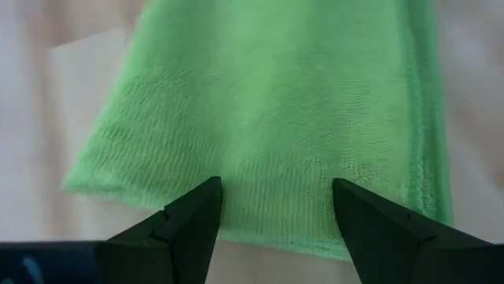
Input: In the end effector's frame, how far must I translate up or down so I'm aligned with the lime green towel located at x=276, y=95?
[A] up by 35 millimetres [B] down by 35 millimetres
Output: A
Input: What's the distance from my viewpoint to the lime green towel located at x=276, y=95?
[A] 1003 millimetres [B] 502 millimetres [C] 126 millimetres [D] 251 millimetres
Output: C
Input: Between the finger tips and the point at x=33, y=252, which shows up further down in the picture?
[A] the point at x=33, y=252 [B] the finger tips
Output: A
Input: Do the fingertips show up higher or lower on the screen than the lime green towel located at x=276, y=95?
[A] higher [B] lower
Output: B
